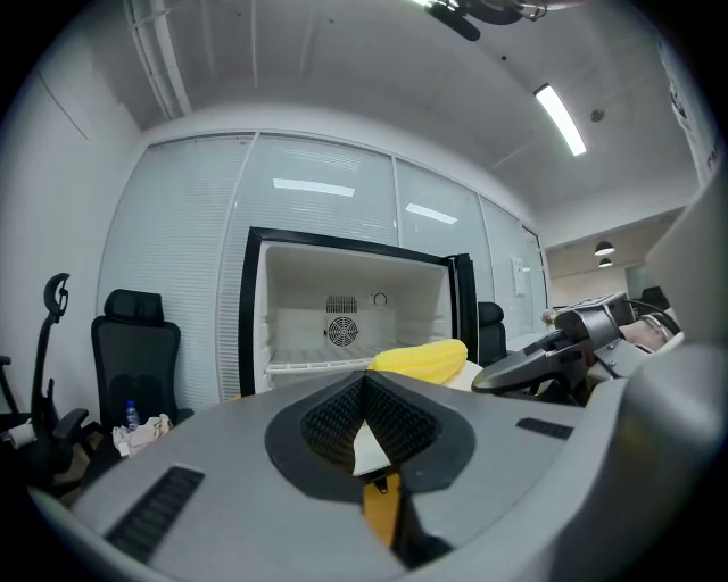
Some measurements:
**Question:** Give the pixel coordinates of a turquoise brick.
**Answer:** not found

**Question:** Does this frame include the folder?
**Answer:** no

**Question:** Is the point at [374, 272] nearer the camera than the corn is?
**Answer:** no

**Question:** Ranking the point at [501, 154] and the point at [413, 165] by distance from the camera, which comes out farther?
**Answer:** point at [501, 154]

